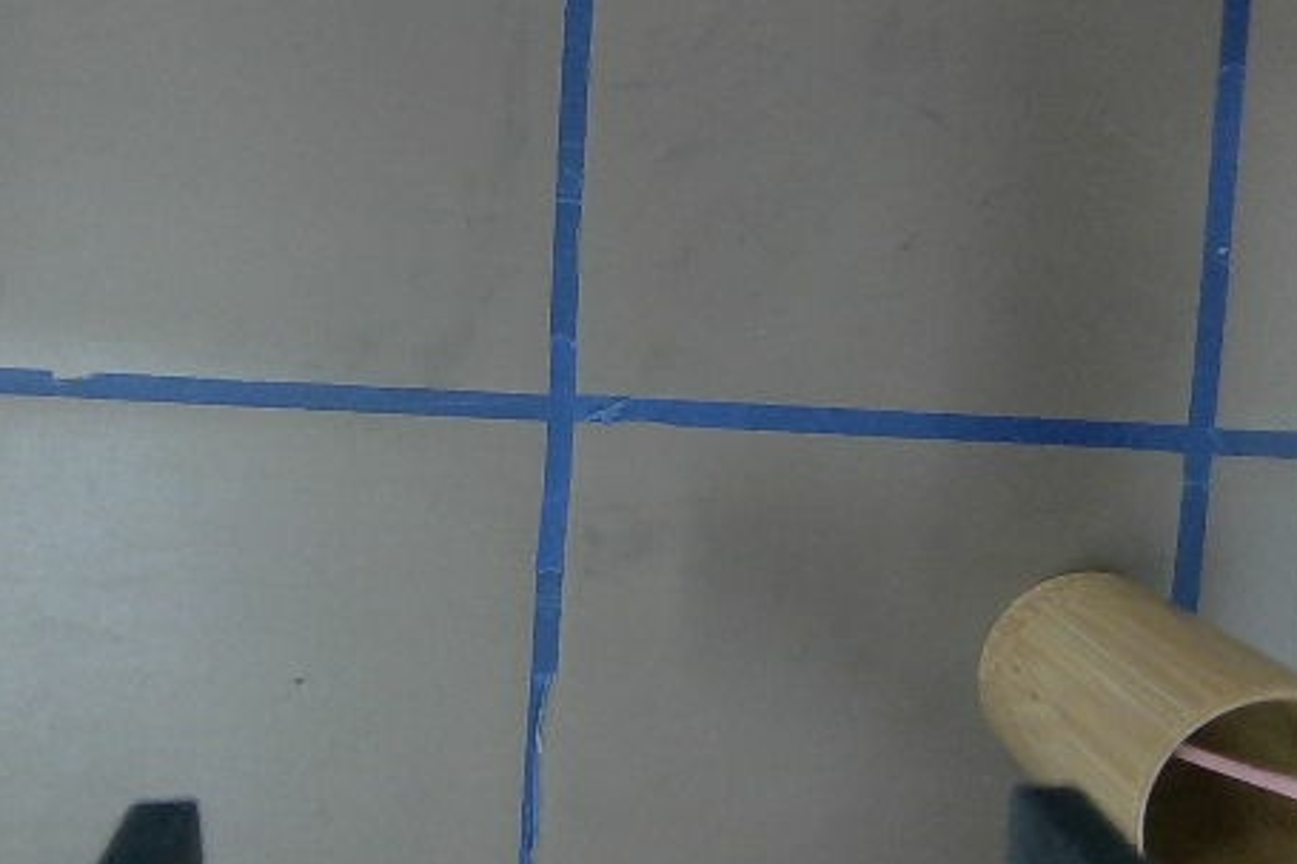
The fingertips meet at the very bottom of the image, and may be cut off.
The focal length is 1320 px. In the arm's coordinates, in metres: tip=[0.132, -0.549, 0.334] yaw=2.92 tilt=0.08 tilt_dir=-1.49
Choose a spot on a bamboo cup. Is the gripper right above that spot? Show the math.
Bamboo cup: at (1104, 677)
Where the gripper would land: (555, 478)
Gap right in the picture ~ 0.170 m
Gap up in the picture ~ -0.056 m
Picture right, in the arm's axes = (cos(yaw), sin(yaw)) = (cos(2.92), sin(2.92)) = (-0.976, 0.220)
Picture up, in the arm's axes = (-sin(yaw), cos(yaw)) = (-0.220, -0.976)
Move = gap right * picture right + gap up * picture up = 0.170 * (-0.976, 0.220) + (-0.056) * (-0.220, -0.976) = (-0.154, 0.092) m
Target = tip + move = (0.132, -0.549) + (-0.154, 0.092) = (-0.022, -0.457) m
Length of the move = sqrt((-0.154)**2 + 0.092**2) = 0.179 m
Lined up (within 0.02 m)? 0.179 >= 0.02, so no
